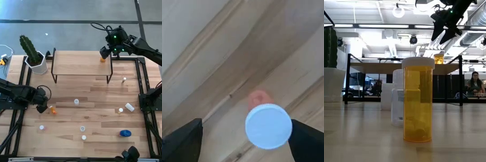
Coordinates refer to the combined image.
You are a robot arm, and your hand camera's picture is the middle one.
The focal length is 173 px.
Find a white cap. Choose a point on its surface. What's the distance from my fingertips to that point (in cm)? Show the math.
Where the fingertips would meet: at (248, 127), depth: about 11.0 cm
White cap: at (268, 126), depth: about 9.2 cm
Forward = object depth - fingertip depth = 9.2 - 11.0 = -1.8 cm
Right of the fingertips: about 0.9 cm
Down from the fingertips: about -0.3 cm
Distance = sqrt(forward^2 + right^2 + down^2) = sqrt((-1.8)^2 + 0.9^2 + (-0.3)^2) = 2.0 cm
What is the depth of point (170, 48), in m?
0.154
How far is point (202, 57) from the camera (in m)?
0.155
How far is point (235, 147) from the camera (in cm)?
17.4
